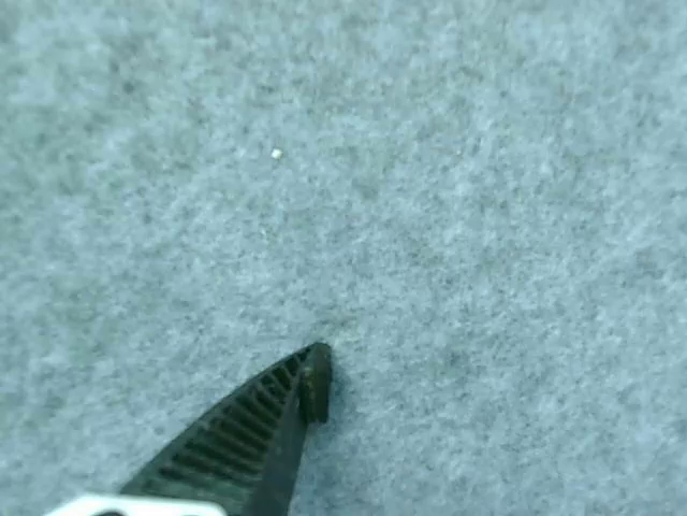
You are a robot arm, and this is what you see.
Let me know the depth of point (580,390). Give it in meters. Estimated at 0.128 meters.
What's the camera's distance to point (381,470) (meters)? 0.122 meters from the camera.
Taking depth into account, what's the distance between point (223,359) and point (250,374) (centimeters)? Around 0.7 centimeters, point to point.
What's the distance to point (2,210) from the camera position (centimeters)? Roughly 10.2 centimeters.
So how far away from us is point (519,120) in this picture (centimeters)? Looks like 11.6 centimeters.
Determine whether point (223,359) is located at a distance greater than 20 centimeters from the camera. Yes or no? no
